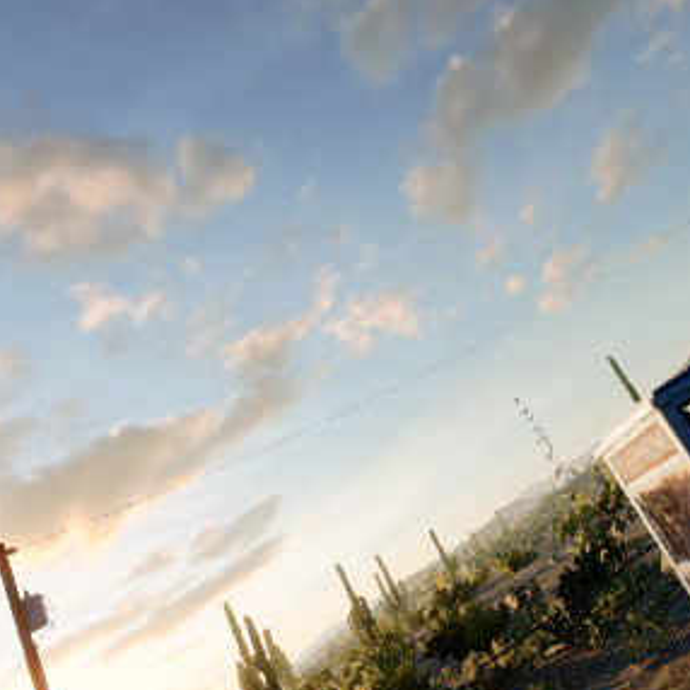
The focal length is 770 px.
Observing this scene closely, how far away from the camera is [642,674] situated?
12171 millimetres

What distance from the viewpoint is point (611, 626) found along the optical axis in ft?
58.3

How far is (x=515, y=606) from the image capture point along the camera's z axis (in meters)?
33.9

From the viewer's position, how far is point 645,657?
1292cm

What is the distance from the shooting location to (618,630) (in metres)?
16.9

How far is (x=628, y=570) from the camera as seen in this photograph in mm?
21768

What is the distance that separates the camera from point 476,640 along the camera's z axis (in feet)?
90.3
